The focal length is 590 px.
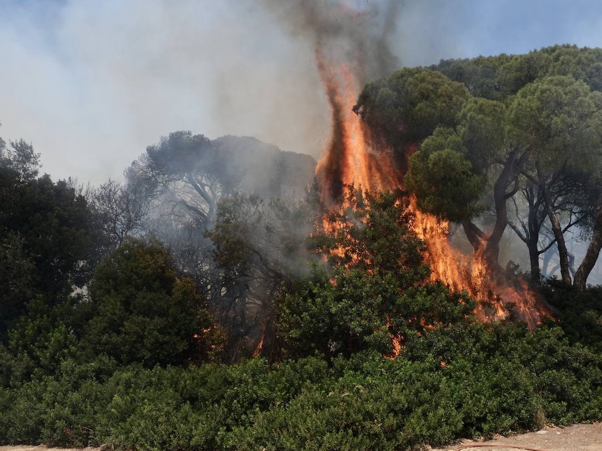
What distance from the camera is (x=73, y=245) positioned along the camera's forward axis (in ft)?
52.9

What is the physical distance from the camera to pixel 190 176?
27.9 m

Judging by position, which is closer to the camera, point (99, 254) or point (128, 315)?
point (128, 315)

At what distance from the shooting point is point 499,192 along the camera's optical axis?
1531cm

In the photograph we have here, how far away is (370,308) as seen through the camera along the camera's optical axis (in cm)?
1241

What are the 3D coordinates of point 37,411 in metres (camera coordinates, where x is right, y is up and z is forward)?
(-4.65, -3.30, 10.71)

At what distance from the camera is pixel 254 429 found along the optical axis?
918 cm

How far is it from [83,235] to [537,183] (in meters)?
12.5

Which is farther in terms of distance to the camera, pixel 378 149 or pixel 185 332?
pixel 378 149

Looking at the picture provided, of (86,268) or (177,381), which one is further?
(86,268)

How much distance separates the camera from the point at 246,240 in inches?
578

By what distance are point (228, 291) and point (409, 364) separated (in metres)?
6.73

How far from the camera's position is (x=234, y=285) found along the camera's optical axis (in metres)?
16.3

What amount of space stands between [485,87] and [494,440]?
10390 millimetres

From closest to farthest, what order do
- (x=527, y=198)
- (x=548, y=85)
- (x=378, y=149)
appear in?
(x=548, y=85)
(x=378, y=149)
(x=527, y=198)

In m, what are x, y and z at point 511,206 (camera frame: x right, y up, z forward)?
(10.28, 0.93, 28.31)

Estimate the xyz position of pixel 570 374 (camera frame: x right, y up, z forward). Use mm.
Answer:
(5479, -3039, 11747)

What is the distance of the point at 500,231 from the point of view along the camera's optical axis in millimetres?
15014

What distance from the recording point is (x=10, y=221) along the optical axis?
15.7 m

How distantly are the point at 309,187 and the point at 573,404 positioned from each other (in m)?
8.62

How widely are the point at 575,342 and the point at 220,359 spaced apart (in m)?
8.17

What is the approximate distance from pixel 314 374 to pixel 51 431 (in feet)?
15.4

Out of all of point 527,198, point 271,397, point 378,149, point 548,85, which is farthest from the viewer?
point 527,198
